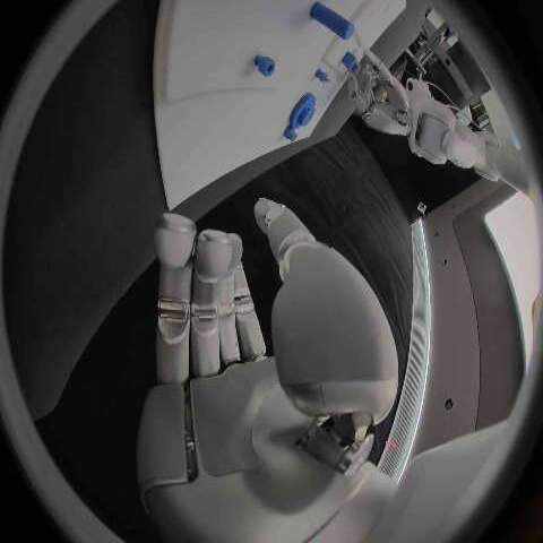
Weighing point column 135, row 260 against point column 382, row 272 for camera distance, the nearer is point column 135, row 260.
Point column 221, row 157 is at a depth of 172 millimetres.
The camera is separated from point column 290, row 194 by 816 millimetres.
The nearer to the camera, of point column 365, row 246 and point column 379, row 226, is point column 365, row 246.
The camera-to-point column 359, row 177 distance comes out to 1354 millimetres.
